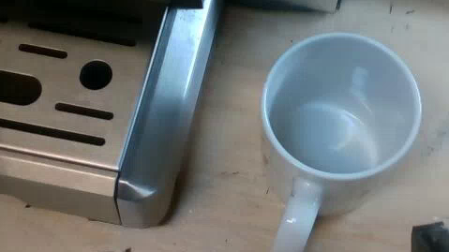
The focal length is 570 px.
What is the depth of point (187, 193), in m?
0.37
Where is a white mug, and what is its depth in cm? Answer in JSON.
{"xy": [341, 118], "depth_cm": 37.4}
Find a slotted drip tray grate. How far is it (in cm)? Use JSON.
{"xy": [32, 89], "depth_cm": 33.8}
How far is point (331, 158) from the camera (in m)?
0.37
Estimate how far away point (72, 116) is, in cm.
32.5
